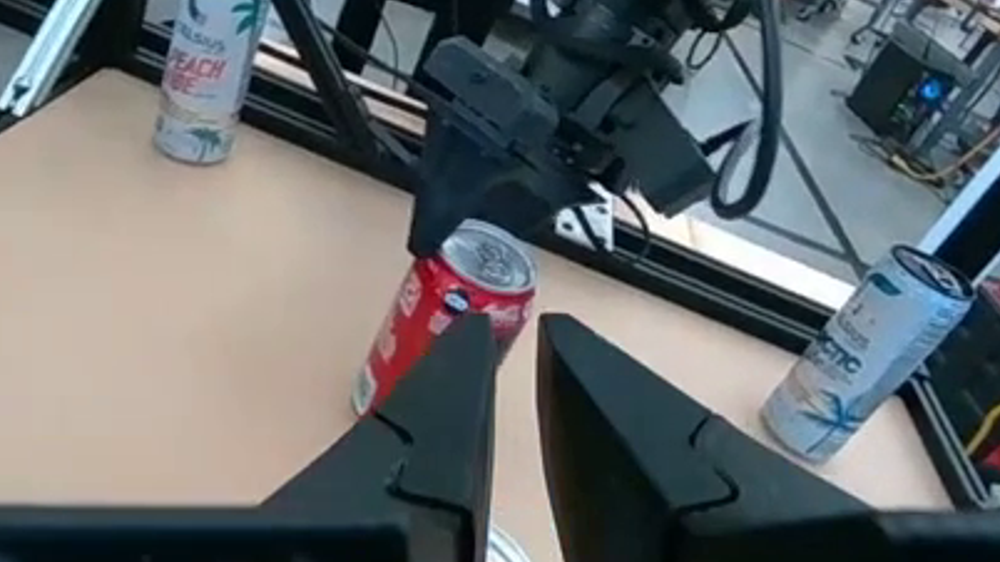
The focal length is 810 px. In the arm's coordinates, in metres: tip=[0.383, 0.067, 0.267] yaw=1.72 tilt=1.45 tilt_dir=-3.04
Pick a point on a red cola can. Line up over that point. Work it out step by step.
Red cola can: pixel (476, 277)
Where the gripper would land: below the image
Offset right in the image ≈ 0.050 m
Offset up in the image ≈ 0.225 m
Image right, in the arm's axes = (cos(yaw), sin(yaw)) = (cos(1.72), sin(1.72)) = (-0.149, 0.989)
Image up, in the arm's axes = (-sin(yaw), cos(yaw)) = (-0.989, -0.149)
Move = offset right × image right + offset up × image up = 0.050 × (-0.149, 0.989) + 0.225 × (-0.989, -0.149) = (-0.230, 0.016) m
Goal = tip + move = (0.383, 0.067) + (-0.230, 0.016) = (0.153, 0.083) m
Length of the move = √((-0.230)² + 0.016²) = 0.231 m
Lined up already (within 0.02 m)? 0.231 ≥ 0.02, so no
